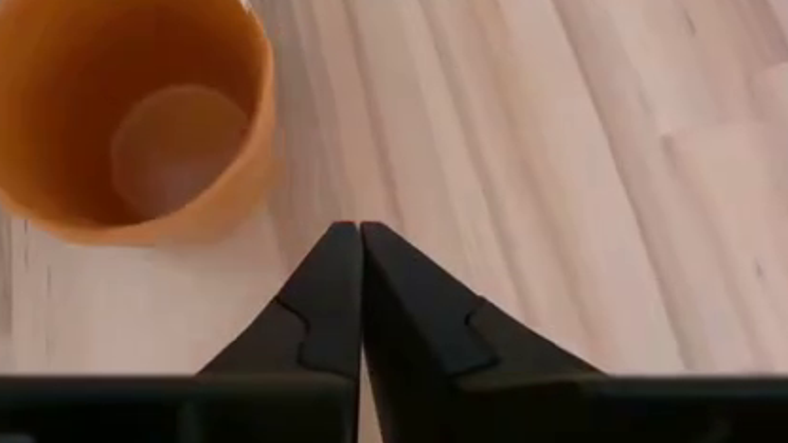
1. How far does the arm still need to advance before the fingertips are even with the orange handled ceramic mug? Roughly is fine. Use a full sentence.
The orange handled ceramic mug lies ahead of the gripper tips, along the gripper axis, by 0.14 m.
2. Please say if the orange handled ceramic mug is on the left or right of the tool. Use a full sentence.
To center on the orange handled ceramic mug, the arm must translate left.
